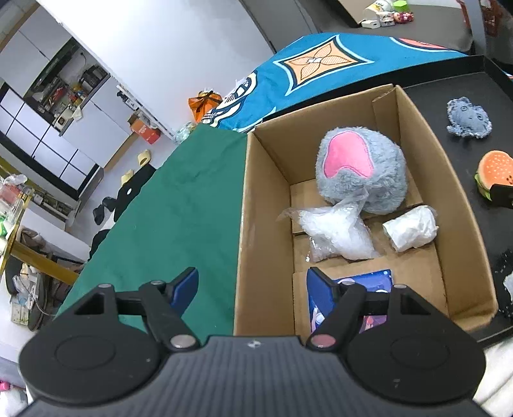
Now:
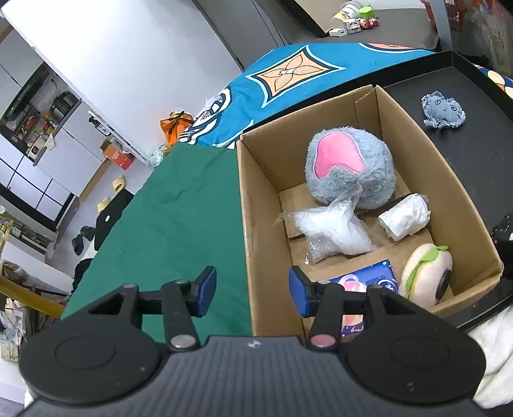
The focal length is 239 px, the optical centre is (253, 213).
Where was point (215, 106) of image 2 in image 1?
[241, 90]
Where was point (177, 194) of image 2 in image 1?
[194, 176]
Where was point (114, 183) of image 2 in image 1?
[139, 157]
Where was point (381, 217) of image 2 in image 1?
[385, 225]
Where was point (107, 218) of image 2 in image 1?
[129, 191]
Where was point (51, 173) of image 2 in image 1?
[77, 143]
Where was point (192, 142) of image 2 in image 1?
[214, 124]
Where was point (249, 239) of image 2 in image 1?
[244, 235]
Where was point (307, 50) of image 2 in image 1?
[337, 39]
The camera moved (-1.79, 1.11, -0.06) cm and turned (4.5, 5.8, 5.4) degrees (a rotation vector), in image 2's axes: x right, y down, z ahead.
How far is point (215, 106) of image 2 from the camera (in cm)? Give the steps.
Match in image 1: (241, 90)
Lens distortion: too large to triangulate
Estimated depth ≈ 53.4 cm
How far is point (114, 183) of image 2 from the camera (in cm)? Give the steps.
Match in image 1: (139, 157)
Lens distortion: too large to triangulate
Estimated depth ≈ 166.4 cm
